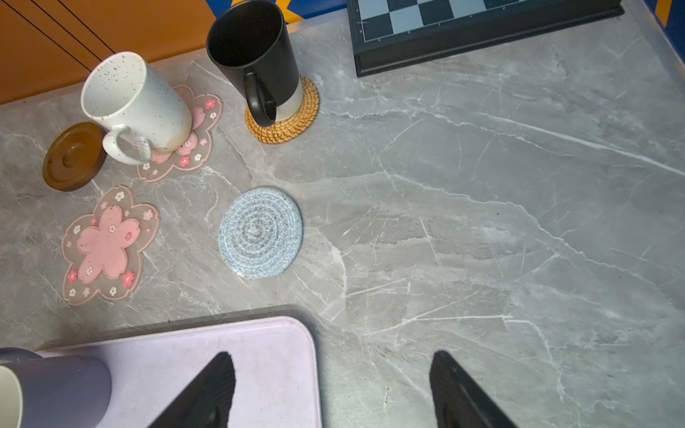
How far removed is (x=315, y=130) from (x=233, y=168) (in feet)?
0.39

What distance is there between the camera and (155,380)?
299mm

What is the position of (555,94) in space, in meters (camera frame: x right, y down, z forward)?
(0.239, -0.126, 0.319)

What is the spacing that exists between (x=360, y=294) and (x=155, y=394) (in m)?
0.24

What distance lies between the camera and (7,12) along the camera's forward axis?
39.1 cm

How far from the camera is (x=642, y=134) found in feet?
0.96

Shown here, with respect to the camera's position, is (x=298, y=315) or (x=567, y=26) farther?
(x=567, y=26)

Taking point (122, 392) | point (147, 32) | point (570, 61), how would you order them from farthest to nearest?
point (147, 32) → point (570, 61) → point (122, 392)

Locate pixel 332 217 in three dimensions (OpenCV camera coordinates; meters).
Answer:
(-0.013, 0.003, 0.323)

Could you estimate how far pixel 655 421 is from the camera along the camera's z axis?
229mm

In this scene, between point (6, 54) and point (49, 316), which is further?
point (6, 54)

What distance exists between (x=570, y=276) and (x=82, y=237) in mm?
587

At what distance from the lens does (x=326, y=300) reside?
0.973 feet

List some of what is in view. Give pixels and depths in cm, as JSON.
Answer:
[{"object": "bare brown wooden coaster", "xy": [73, 156], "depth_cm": 41.6}]

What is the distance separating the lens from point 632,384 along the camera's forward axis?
0.24 meters

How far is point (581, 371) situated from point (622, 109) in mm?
253

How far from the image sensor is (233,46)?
314mm

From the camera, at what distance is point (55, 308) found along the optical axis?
351 mm
